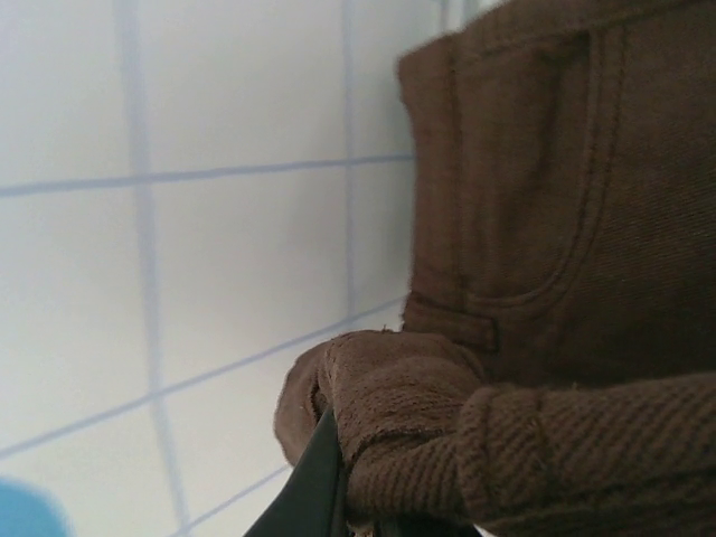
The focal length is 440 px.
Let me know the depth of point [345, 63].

20 cm.

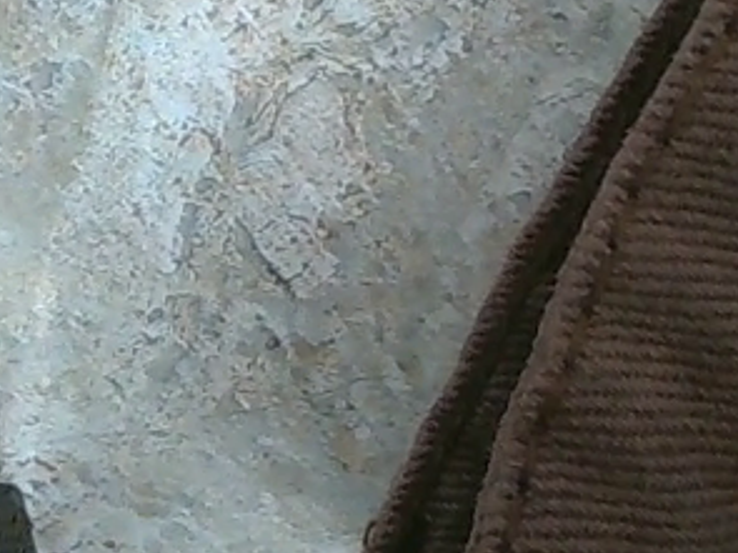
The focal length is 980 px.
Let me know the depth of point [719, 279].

8 cm.

